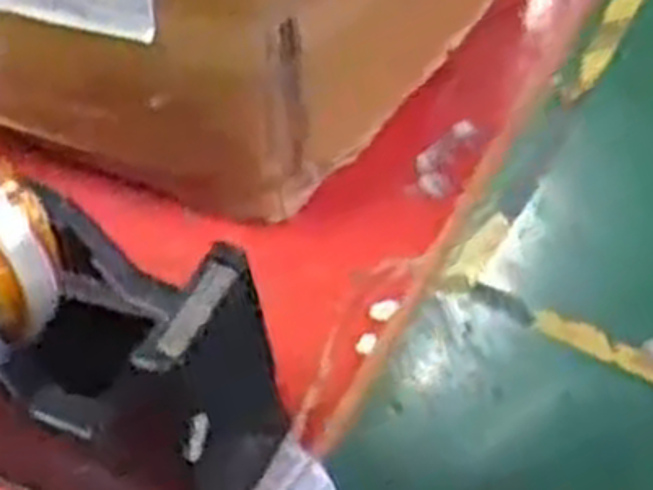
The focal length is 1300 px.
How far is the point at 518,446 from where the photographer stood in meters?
1.434

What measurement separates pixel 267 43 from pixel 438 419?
3.321ft

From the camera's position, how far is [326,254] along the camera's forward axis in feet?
1.733

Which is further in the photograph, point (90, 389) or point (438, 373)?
point (438, 373)

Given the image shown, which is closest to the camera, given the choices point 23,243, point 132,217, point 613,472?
point 23,243

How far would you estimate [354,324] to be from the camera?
0.506 m

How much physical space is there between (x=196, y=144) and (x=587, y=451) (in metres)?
1.022

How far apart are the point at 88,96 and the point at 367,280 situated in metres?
0.132

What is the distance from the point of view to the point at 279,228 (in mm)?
538

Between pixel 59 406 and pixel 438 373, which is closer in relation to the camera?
pixel 59 406

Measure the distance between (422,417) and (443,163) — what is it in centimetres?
89.6

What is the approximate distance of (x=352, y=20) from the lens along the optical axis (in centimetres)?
49.3

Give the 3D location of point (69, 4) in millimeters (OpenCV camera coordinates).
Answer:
(-93, -87, 469)

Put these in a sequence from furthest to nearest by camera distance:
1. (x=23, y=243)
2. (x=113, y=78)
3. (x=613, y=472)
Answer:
(x=613, y=472) > (x=113, y=78) > (x=23, y=243)

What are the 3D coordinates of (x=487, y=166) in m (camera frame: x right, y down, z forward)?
(0.069, -0.033, 0.566)

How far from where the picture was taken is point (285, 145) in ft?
1.664

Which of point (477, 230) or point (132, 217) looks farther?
point (477, 230)

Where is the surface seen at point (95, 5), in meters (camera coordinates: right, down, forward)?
(-0.083, -0.086, 0.466)

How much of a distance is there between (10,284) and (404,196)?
0.649 ft

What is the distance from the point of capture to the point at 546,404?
143.9 centimetres

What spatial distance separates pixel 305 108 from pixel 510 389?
3.259ft

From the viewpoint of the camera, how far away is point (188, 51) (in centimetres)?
47.5

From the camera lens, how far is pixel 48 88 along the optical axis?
51.2 cm
